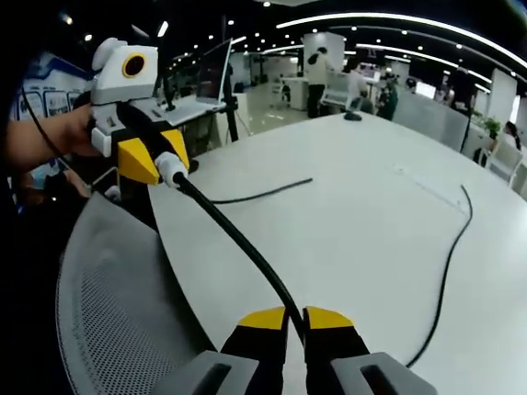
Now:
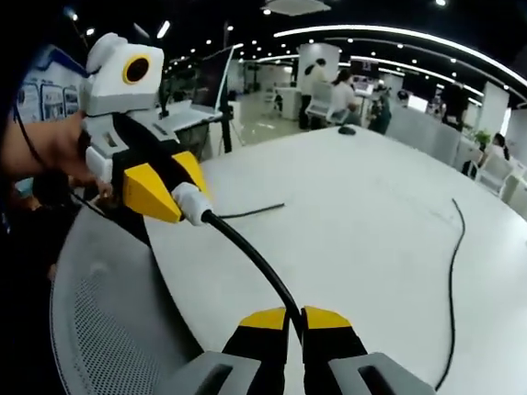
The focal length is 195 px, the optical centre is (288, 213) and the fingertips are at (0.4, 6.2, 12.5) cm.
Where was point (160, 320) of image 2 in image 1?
[167, 306]
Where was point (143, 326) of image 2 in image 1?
[151, 314]
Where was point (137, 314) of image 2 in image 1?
[144, 302]
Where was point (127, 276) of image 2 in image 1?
[135, 261]
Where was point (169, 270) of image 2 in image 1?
[176, 257]
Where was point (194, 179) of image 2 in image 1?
[177, 150]
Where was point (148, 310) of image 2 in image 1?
[155, 298]
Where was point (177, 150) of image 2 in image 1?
[167, 128]
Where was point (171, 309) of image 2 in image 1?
[178, 296]
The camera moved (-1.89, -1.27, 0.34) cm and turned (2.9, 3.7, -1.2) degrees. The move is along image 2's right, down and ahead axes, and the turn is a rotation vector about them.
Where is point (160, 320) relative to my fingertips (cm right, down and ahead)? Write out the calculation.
Same point in image 1: (167, 306)
Lens distortion: too large to triangulate
Depth ≈ 20.3 cm
Right of the camera ≈ -18.3 cm
Down from the camera ≈ 15.3 cm
From the fingertips = (right, down, depth) − fingertips = (-18.3, 15.3, 20.3) − (0.4, 6.2, 12.5) = (-18.7, 9.1, 7.8) cm
Between the fingers? no
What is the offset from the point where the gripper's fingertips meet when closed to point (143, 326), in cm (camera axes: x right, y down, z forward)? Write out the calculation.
Same point in image 1: (151, 314)
Lens distortion: too large to triangulate
Depth ≈ 16.9 cm
Right of the camera ≈ -18.9 cm
Down from the camera ≈ 14.9 cm
From the fingertips = (right, down, depth) − fingertips = (-18.9, 14.9, 16.9) − (0.4, 6.2, 12.5) = (-19.3, 8.7, 4.4) cm
Between the fingers? no
